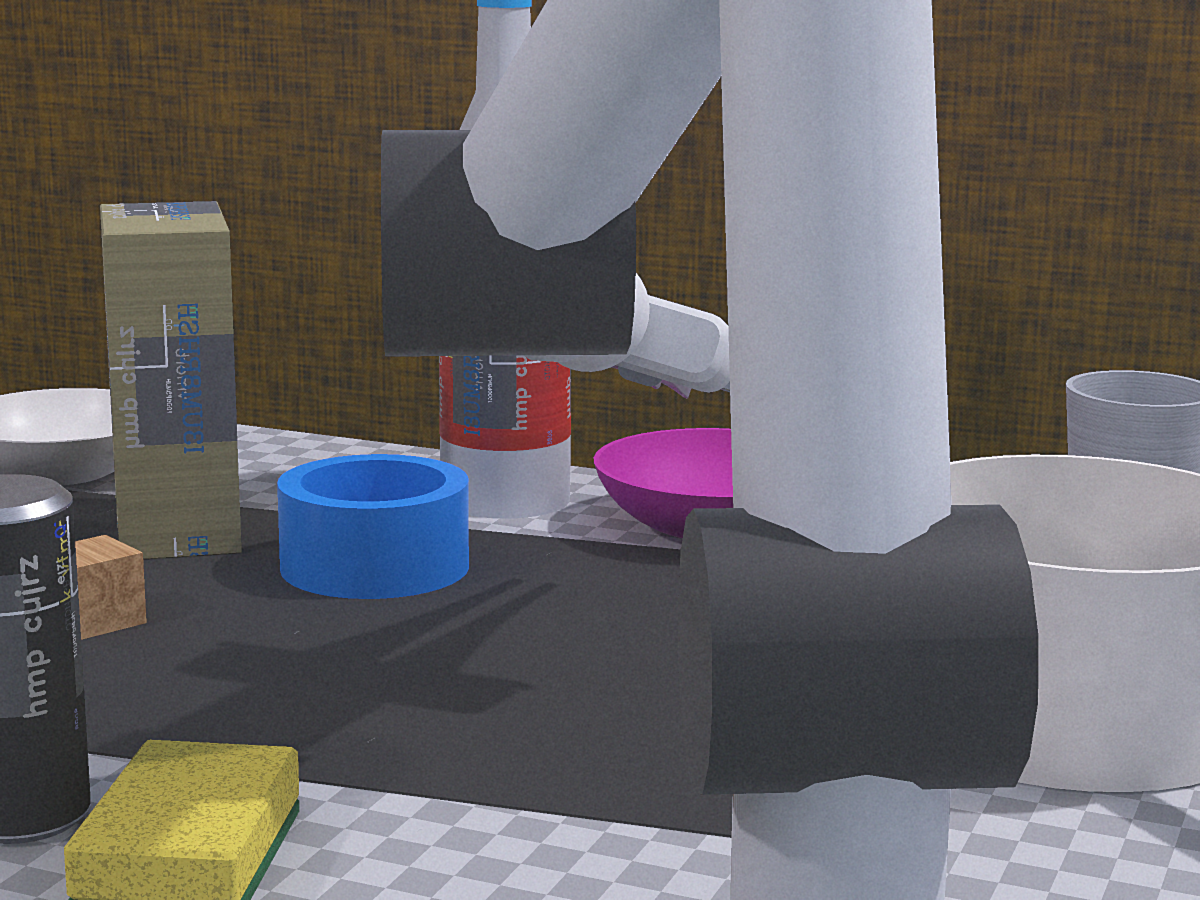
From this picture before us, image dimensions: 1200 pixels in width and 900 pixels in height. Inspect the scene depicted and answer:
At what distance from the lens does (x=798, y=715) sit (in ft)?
1.957

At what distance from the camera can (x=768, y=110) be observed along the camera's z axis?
63.1 centimetres

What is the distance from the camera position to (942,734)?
1.979 feet

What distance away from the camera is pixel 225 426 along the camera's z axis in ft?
3.708

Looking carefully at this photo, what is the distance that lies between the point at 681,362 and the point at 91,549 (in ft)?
1.046

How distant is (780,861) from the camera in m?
0.629

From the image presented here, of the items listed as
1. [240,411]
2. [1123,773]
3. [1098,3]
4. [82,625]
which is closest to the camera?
[1123,773]

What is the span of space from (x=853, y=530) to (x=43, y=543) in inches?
13.06

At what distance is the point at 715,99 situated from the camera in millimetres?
1534

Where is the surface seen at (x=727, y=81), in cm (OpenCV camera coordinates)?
(3.9, -11.2, 65.1)

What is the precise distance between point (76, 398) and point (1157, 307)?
2.355ft

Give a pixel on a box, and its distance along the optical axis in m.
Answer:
(172, 377), 1.117 m

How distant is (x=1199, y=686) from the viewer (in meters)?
0.864

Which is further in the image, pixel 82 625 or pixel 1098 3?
pixel 1098 3

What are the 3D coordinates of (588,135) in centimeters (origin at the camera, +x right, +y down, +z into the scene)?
(-0.4, -10.9, 73.9)

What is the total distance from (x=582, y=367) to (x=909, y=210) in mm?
311

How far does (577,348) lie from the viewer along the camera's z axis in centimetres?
80.8

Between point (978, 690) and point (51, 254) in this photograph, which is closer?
point (978, 690)
